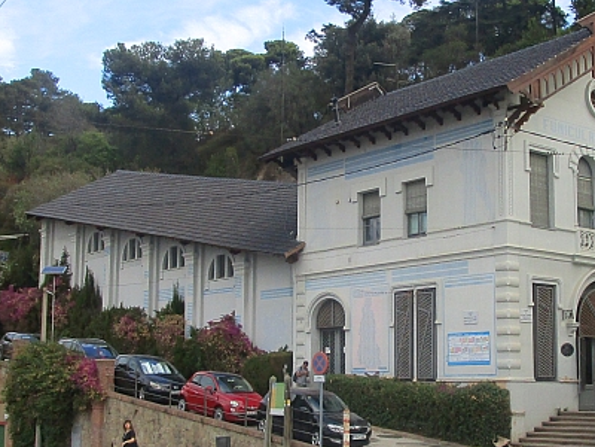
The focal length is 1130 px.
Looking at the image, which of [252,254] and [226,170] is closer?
[252,254]

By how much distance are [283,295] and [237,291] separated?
2.89 m

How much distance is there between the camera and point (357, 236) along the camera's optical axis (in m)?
36.9

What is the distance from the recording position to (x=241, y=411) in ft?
100

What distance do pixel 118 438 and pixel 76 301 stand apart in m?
18.6

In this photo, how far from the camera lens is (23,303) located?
53.2 meters

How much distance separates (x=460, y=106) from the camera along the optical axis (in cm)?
3286

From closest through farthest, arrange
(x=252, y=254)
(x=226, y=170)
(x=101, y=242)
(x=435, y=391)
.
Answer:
(x=435, y=391), (x=252, y=254), (x=101, y=242), (x=226, y=170)

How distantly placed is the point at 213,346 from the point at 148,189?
580 inches

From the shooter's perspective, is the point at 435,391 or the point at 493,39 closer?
the point at 435,391

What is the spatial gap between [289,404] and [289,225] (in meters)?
16.5

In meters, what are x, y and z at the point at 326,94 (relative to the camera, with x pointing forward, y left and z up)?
(72.62, -1.88, 8.32)

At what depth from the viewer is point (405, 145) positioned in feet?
116

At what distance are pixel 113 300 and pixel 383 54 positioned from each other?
29494 mm

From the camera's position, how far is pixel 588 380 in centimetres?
3385

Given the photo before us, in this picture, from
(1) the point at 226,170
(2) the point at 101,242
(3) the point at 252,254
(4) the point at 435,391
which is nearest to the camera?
(4) the point at 435,391

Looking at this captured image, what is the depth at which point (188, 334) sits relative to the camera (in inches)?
1729

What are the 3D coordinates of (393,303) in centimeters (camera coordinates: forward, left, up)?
(3516, -300, -248)

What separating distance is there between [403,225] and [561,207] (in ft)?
16.3

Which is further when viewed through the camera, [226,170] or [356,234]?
[226,170]

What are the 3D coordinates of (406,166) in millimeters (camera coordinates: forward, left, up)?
(35250, -3441, 1802)

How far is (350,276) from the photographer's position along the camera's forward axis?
37.0 meters

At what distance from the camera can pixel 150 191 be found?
52874mm
